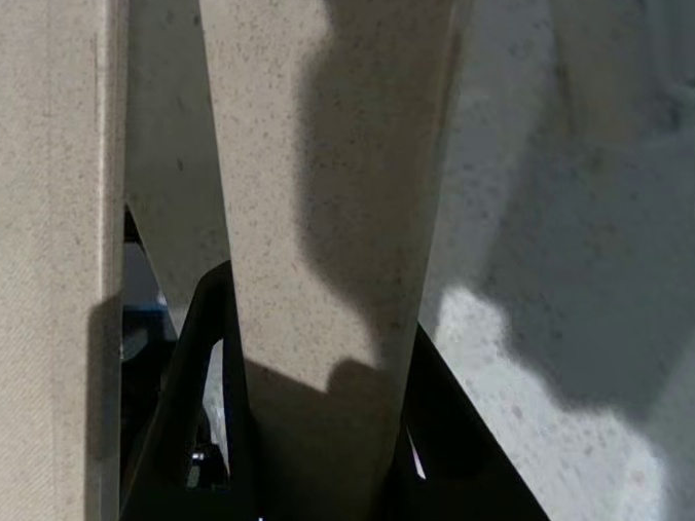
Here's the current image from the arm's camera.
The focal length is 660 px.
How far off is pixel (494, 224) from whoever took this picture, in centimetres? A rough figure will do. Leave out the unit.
28
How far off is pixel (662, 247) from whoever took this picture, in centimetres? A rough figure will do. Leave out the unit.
29
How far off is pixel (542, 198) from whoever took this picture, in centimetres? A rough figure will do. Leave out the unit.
28
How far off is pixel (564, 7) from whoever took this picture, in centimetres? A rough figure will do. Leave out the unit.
24
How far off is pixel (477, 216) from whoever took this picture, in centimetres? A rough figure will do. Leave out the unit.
28
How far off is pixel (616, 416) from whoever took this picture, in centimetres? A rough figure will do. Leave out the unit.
31
